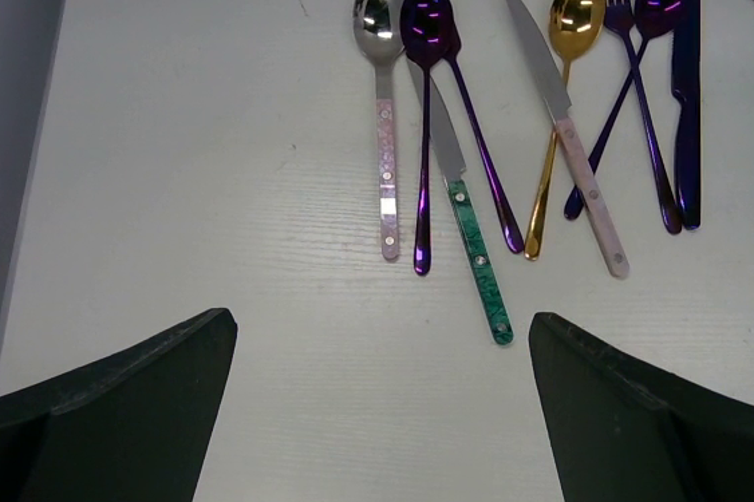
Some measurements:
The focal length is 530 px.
Measuring horizontal pixel position from the image's left edge, is the pink-handled spoon at (379, 14) nearer to that edge than the gold spoon at (575, 14)?
yes
After turning the image 90 degrees counterclockwise, is the gold spoon at (575, 14) above or below the pink-handled spoon at (379, 14)?
above
